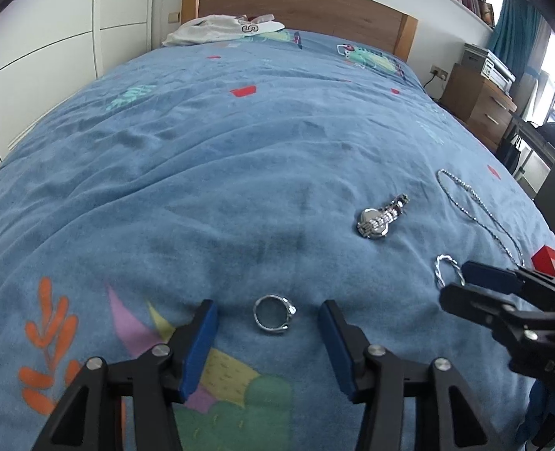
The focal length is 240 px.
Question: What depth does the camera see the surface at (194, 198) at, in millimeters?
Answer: It's 146 millimeters away.

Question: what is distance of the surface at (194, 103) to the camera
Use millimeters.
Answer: It's 247 millimeters away.

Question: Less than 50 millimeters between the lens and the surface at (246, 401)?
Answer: no

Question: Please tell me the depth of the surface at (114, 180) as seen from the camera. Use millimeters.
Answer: Estimated at 151 millimeters.

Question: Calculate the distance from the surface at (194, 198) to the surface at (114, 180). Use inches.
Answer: Somewhere around 3.0 inches.

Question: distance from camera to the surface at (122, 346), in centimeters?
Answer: I'd say 8.4 centimeters.

